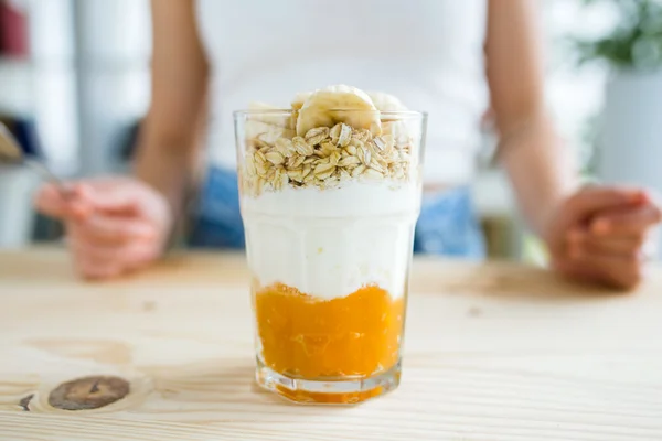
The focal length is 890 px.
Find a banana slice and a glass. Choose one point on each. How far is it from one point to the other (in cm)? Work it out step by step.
Banana slice: at (334, 103), depth: about 37.4 cm
Glass: at (329, 247), depth: about 39.6 cm
Offset in the image plane: about 6.2 cm
Depth offset = 39.6 - 37.4 = 2.2 cm
Straight-line distance = sqrt(offset in the image plane^2 + depth offset^2) = sqrt(6.2^2 + 2.2^2) = 6.6 cm
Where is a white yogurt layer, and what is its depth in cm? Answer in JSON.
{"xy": [332, 236], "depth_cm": 39.5}
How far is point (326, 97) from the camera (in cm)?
37.3
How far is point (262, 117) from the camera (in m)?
0.392
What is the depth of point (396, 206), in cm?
40.7
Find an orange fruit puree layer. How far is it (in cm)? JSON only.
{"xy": [329, 332], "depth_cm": 40.4}
